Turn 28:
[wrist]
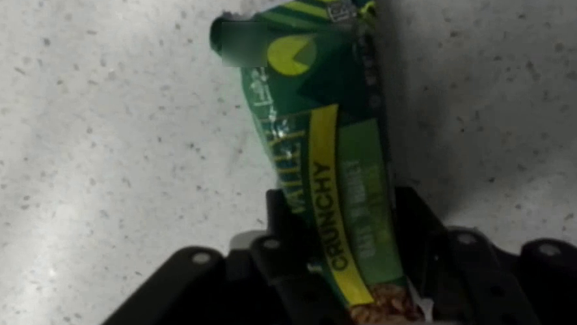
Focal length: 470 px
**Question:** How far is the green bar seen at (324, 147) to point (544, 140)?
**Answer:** 8.1 cm

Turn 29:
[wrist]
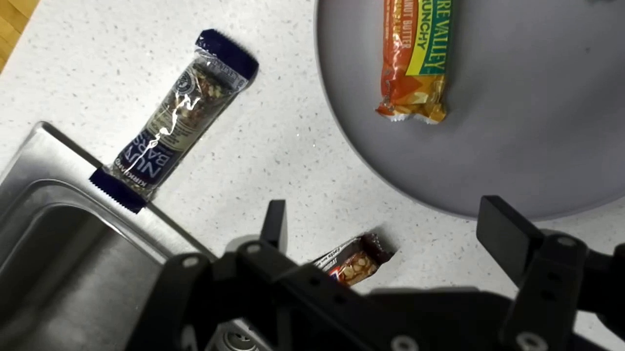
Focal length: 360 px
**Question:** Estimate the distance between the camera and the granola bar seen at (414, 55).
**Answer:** 21.7 cm

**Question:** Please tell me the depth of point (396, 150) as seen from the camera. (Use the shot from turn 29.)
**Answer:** 25.9 cm

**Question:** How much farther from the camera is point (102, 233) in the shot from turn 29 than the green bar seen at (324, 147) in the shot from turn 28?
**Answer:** 25.0 cm

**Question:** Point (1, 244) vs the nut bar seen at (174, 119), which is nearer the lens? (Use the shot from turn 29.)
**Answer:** the nut bar seen at (174, 119)

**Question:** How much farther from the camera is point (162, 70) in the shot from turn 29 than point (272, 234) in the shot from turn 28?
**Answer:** 13.6 cm

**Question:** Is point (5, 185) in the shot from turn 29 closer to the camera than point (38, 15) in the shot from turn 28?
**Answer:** no

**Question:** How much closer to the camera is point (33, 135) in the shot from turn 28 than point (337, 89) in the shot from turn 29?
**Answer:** 7.8 cm

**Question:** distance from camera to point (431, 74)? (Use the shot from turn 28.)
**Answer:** 16.1 cm

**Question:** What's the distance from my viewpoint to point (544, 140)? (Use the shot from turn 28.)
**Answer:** 16.7 cm

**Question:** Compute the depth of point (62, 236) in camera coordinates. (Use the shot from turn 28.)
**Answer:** 17.9 cm

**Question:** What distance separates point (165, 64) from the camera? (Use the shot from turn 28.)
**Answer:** 16.0 cm

